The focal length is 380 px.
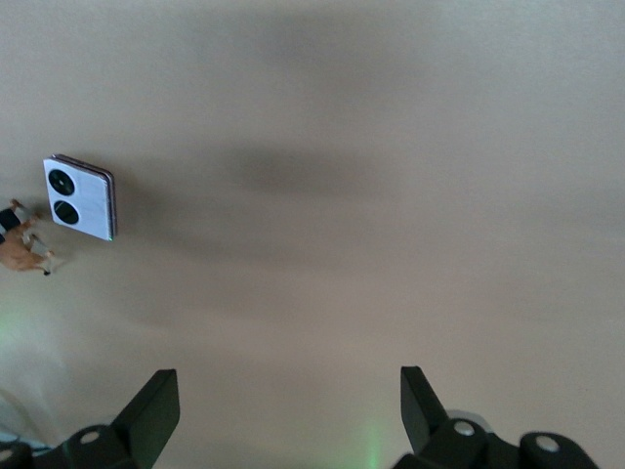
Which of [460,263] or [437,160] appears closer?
[437,160]

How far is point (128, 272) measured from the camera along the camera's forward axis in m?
0.487

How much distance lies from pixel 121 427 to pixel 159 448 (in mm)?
22

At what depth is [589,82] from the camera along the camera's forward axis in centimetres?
27.1

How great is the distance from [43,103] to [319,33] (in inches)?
11.67

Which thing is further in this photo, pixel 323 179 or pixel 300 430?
pixel 300 430

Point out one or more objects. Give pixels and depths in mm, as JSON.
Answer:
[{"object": "phone", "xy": [83, 198], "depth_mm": 416}, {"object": "statue", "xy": [19, 245], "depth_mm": 452}]

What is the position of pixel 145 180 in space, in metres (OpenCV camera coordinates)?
(-0.182, -0.060, 0.405)

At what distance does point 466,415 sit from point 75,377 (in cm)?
64.6

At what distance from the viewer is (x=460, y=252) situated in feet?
1.197

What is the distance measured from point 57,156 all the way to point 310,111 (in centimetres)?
29.0

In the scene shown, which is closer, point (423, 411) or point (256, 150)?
point (423, 411)

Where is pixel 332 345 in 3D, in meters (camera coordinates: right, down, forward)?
(0.022, 0.136, 0.471)

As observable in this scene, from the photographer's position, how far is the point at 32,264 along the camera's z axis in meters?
0.472

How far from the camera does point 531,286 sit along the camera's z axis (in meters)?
0.367

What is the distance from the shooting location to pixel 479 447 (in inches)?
3.79

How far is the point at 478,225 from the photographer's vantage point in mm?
346

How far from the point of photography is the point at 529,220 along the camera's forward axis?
0.333 m
